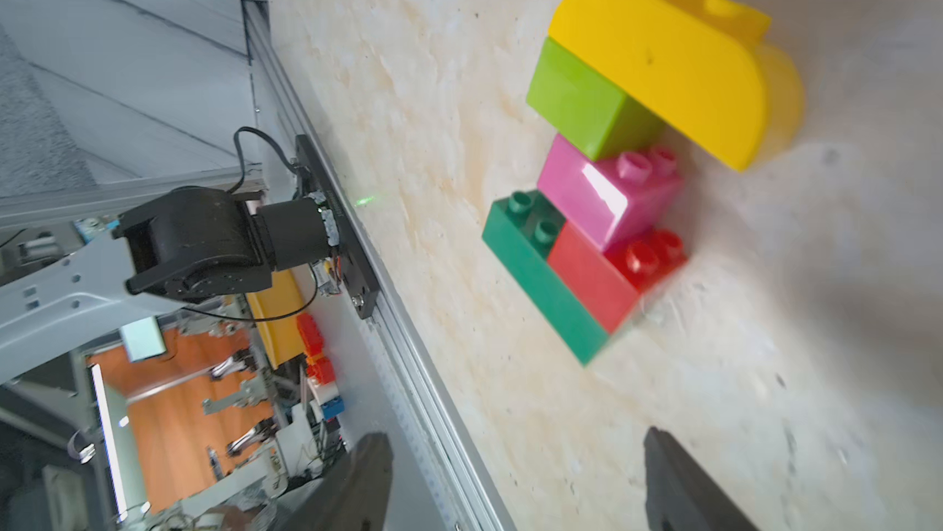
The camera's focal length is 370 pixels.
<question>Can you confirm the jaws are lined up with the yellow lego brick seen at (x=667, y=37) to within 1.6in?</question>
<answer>No.</answer>
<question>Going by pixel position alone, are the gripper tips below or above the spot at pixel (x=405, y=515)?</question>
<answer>Above.</answer>
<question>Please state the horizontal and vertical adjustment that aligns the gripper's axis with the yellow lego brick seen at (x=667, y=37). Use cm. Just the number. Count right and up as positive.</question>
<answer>[2.9, 8.7]</answer>
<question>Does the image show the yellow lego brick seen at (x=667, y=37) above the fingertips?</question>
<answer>Yes.</answer>
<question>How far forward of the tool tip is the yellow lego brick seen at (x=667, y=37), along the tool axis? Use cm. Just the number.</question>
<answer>2.0</answer>
